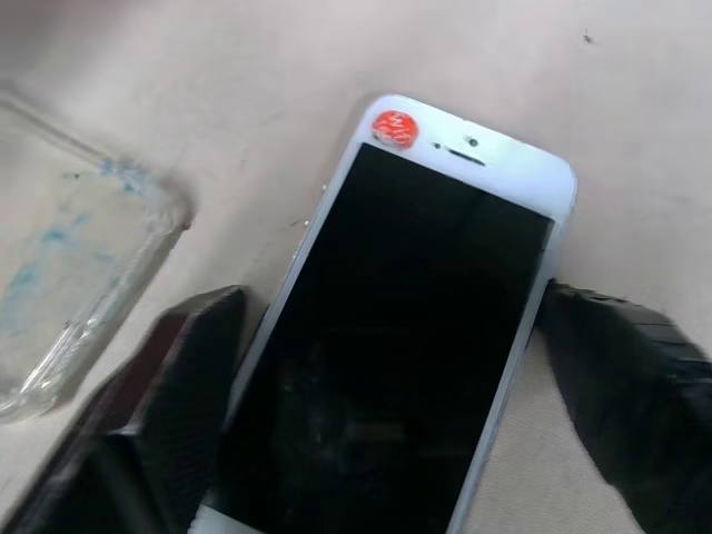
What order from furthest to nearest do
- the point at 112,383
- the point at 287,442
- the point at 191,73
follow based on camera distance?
the point at 191,73, the point at 287,442, the point at 112,383

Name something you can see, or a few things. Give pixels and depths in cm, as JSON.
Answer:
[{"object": "phone", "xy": [412, 335], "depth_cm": 9.1}]

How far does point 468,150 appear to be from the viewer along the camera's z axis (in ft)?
0.347

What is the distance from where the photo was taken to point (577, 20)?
4.70 inches

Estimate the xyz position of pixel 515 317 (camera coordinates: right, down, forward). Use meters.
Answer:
(0.036, 0.011, 0.095)

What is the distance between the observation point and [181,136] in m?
0.109

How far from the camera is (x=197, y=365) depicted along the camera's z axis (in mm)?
72

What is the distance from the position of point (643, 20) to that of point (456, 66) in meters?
0.055

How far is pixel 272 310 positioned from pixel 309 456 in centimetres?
3.0

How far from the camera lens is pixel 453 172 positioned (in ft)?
0.342

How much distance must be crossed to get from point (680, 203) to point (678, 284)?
0.021m

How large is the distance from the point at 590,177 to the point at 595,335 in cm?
5.0

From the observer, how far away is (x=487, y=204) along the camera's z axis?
102mm

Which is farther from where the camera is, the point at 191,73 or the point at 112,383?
the point at 191,73

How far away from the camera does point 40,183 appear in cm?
10.5

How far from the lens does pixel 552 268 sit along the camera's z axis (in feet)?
0.329

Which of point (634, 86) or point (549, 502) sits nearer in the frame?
point (549, 502)

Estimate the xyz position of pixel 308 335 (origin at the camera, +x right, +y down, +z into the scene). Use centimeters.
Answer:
(-0.9, 1.4, 9.1)
